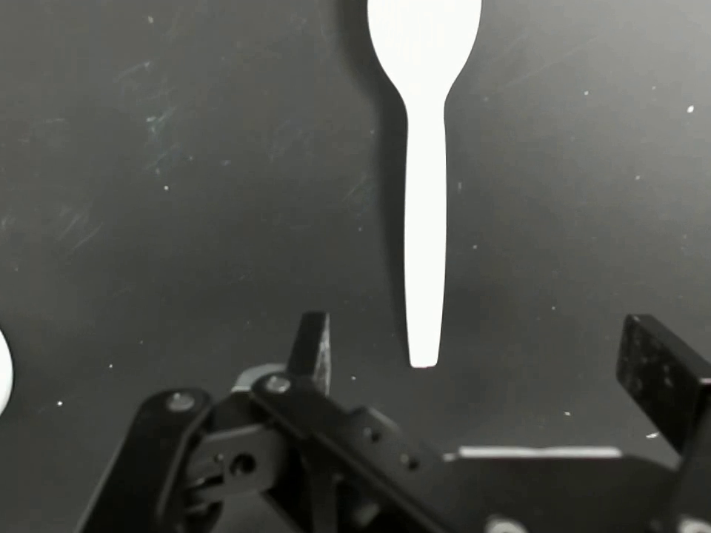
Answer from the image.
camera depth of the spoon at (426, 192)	176 millimetres
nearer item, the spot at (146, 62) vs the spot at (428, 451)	The spot at (428, 451)
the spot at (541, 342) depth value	198 millimetres
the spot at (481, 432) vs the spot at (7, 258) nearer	The spot at (7, 258)
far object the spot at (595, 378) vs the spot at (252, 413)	The spot at (595, 378)
